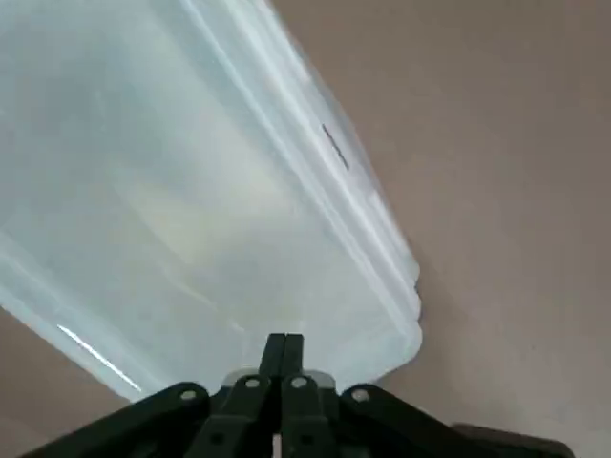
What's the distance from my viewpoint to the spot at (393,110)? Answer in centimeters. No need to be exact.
26 cm
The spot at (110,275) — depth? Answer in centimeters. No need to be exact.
29 cm
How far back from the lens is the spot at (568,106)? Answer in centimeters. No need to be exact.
27 cm
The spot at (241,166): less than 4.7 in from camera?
nope
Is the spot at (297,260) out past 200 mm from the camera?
yep
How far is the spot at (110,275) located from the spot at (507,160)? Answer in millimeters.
325 mm
